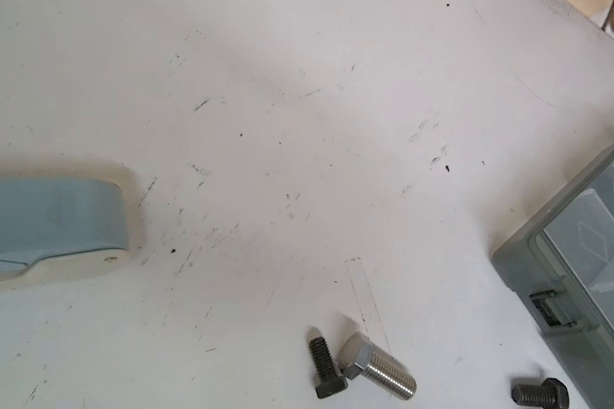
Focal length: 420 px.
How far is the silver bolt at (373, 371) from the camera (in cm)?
26.5
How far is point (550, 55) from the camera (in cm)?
42.8
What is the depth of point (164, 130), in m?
0.270
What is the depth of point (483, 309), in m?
0.312
